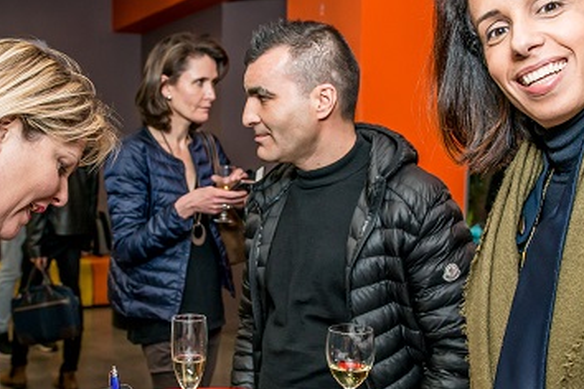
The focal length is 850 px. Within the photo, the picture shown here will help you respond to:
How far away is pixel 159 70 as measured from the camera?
3.21m

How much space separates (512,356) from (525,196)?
27cm

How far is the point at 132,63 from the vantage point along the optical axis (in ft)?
32.6

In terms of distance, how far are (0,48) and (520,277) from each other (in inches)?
34.6

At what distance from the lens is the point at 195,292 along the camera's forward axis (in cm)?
309

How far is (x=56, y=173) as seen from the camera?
4.48 ft

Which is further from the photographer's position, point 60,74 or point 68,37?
point 68,37

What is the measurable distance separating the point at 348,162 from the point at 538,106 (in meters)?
1.00

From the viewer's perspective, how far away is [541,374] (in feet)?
3.82

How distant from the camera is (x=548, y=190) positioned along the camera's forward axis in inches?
51.8

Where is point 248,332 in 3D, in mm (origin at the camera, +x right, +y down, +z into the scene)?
(-119, 375, 2289)

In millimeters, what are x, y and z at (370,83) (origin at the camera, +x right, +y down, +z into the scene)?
(423, -601, 4629)

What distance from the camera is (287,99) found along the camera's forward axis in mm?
2174

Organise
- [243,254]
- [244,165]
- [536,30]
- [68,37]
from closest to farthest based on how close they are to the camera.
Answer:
[536,30] → [243,254] → [244,165] → [68,37]

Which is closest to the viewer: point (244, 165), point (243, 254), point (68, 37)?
point (243, 254)

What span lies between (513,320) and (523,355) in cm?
6

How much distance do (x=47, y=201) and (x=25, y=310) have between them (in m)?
3.38

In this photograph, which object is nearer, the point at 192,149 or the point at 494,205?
the point at 494,205

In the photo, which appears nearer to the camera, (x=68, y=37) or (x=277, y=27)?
(x=277, y=27)

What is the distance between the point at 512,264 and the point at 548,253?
3.4 inches

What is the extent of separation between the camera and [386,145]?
213cm

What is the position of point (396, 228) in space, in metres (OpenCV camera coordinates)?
(0.25, 0.08, 2.00)

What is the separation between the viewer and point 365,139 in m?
2.24
